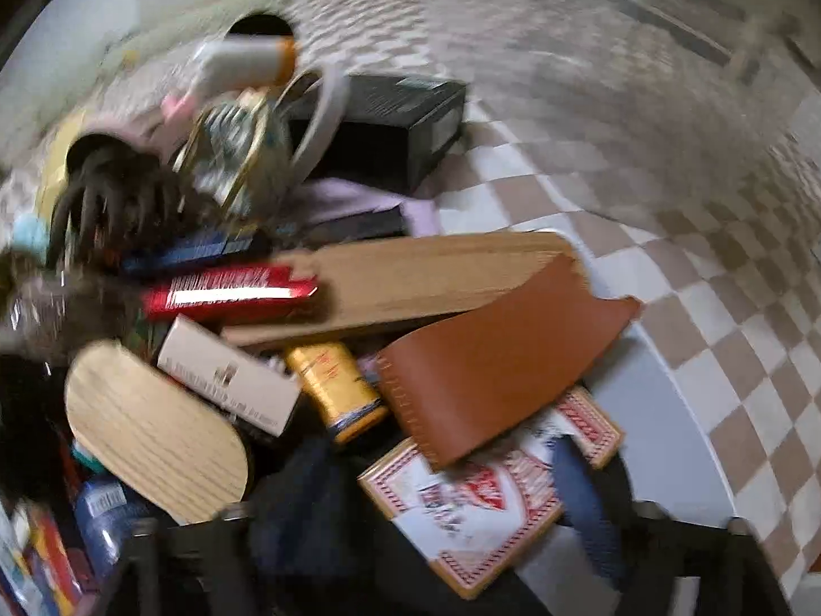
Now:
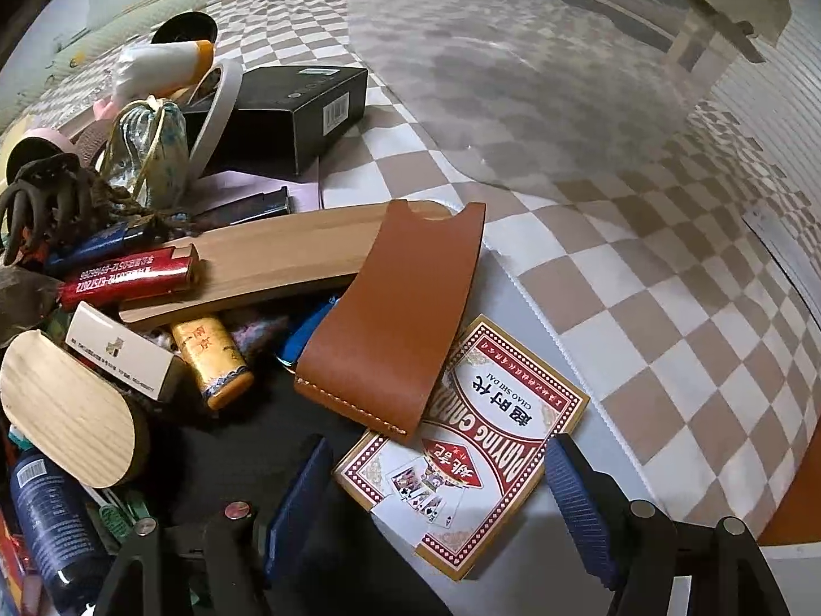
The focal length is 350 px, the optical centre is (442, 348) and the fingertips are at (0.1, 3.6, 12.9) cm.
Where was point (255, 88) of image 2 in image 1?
[357, 98]
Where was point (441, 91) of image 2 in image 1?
[530, 109]
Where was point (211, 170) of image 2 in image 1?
[313, 178]
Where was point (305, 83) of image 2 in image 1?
[410, 96]
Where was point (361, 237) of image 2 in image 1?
[495, 267]
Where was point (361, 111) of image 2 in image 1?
[461, 127]
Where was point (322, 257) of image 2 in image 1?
[458, 287]
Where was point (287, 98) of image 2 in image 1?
[397, 112]
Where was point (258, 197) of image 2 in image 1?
[371, 213]
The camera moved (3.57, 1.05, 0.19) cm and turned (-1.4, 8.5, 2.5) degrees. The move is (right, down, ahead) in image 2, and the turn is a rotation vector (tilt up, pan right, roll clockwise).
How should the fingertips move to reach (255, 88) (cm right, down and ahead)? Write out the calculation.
In image 1: (357, 98)
Lens distortion: too large to triangulate
Estimated depth ≈ 15.0 cm
Right of the camera ≈ -11.7 cm
Down from the camera ≈ -16.4 cm
From the fingertips = (right, down, depth) - fingertips = (-11.7, -16.4, 15.0) - (0.1, 3.6, 12.9) = (-11.8, -20.0, 2.1) cm
Between the fingers? no
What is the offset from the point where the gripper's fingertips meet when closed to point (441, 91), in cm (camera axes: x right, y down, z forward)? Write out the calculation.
In image 1: (530, 109)
Lens distortion: too large to triangulate
Estimated depth ≈ 19.6 cm
Right of the camera ≈ -0.1 cm
Down from the camera ≈ -18.0 cm
From the fingertips = (right, down, depth) - fingertips = (-0.1, -18.0, 19.6) - (0.1, 3.6, 12.9) = (-0.2, -21.6, 6.7) cm
Between the fingers? no
